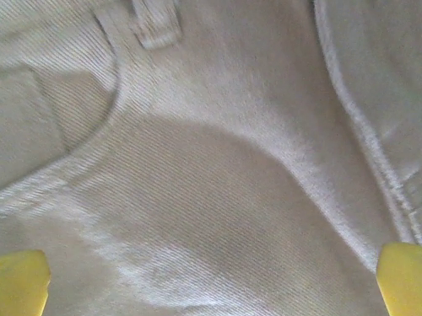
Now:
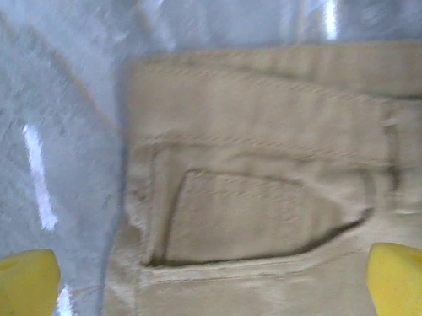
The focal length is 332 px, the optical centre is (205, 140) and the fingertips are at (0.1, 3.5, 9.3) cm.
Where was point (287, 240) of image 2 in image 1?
[53, 142]
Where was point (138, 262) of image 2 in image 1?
out of view
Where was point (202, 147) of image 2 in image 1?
out of view
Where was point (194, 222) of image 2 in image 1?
out of view
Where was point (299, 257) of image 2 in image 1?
[71, 156]
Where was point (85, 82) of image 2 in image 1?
out of view
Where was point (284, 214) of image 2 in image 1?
[29, 113]
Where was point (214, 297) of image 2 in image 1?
[11, 238]
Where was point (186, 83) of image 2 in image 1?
out of view
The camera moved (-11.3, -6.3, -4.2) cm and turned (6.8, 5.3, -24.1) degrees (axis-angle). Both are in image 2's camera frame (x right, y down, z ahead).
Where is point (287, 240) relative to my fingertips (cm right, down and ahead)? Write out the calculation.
Same point in image 1: (53, 142)
Lens distortion: small
With the camera's turn undone = (53, 142) rotated by (-6.8, -5.3, 24.1) degrees = (21, 110)
Parallax in x = 21 − 287 = -266 px
Pixels from centre = 21 − 205 = -184 px
Depth = (focal length × move right − pixels from centre × move ahead) ÷ parallax = (332 × (-11.3) − (-184) × (-4.2)) ÷ (-266) = (-3751.6 − 772.8) ÷ (-266) = -4524.4 ÷ (-266) = 17.0 cm
Right of the camera = (x − centre x) × depth ÷ focal length = (287 − 205) × 17.0 ÷ 332 = 4.2 cm
Down from the camera = (y − centre y) × depth ÷ focal length = (240 − 140) × 17.0 ÷ 332 = 5.1 cm
From the fingertips = (right, down, depth) − fingertips = (4.2, 5.1, 17.0) − (0.1, 3.5, 9.3) = (4.1, 1.6, 7.7) cm
Between the fingers? no
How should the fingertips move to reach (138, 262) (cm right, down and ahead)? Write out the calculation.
Same point in image 1: out of view, so can't triangulate
Depth by eye ≈ 15.9 cm
Right of the camera = (x − centre x) × depth ÷ focal length = (138 − 205) × 15.9 ÷ 332 = -3.2 cm
Down from the camera = (y − centre y) × depth ÷ focal length = (262 − 140) × 15.9 ÷ 332 = 5.8 cm
From the fingertips = (right, down, depth) − fingertips = (-3.2, 5.8, 15.9) − (0.1, 3.5, 9.3) = (-3.3, 2.3, 6.6) cm
Between the fingers? no
